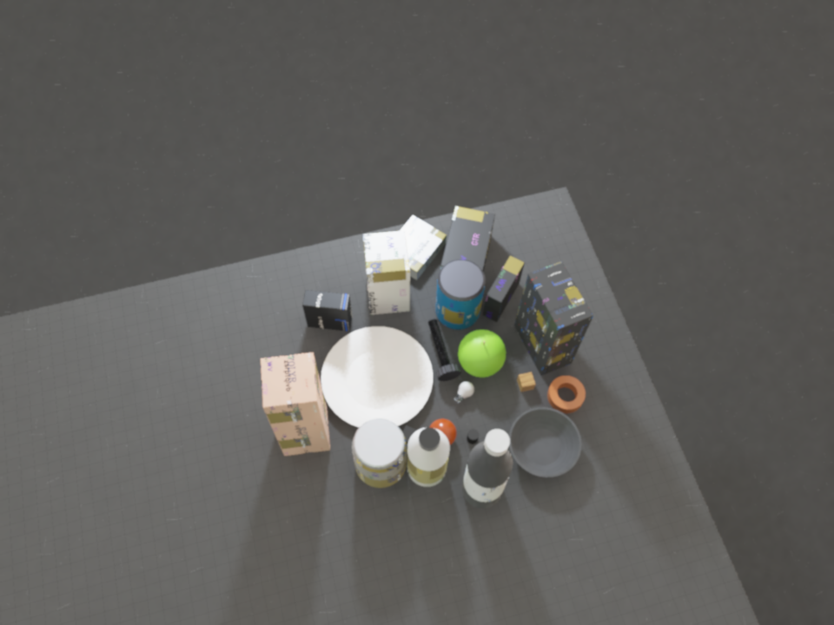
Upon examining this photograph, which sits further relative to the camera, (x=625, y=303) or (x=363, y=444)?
(x=625, y=303)

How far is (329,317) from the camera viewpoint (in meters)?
1.30

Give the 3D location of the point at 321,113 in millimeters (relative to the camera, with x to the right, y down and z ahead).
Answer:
(-305, -634, 2597)

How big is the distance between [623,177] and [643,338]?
1.789 ft

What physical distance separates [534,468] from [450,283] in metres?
0.31

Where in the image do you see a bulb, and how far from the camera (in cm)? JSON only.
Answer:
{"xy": [464, 391], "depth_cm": 127.3}

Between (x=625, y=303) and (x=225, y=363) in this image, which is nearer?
(x=225, y=363)

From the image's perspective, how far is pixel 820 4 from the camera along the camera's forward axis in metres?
2.84

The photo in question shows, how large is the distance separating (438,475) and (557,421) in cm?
21.0

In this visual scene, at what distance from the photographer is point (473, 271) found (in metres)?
1.27

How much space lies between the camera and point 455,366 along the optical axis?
1.28 metres

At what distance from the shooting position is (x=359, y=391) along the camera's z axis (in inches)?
50.73

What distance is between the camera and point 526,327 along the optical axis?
1.29 meters

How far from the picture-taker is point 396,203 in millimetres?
2445

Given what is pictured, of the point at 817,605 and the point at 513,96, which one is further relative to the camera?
the point at 513,96

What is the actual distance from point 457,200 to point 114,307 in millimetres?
1306

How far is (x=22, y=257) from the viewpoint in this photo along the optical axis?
2344 mm

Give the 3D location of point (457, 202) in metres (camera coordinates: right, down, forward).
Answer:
(0.121, -0.330, 2.449)
